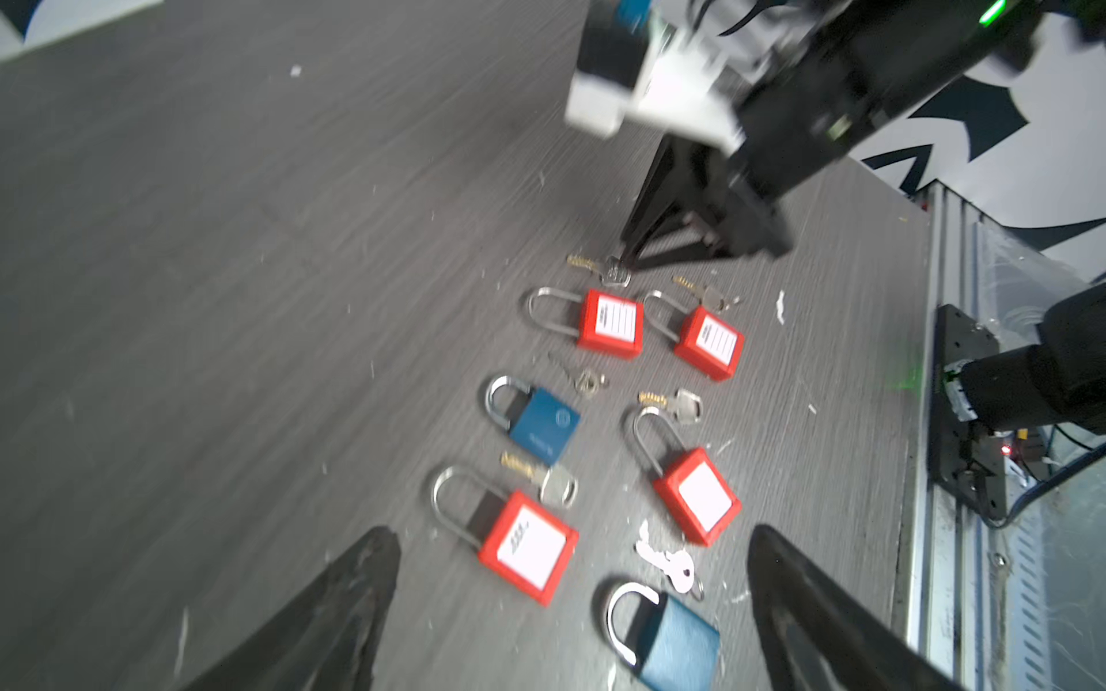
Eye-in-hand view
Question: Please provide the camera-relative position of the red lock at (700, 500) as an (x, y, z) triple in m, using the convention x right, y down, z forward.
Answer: [0.087, 0.104, 0.252]

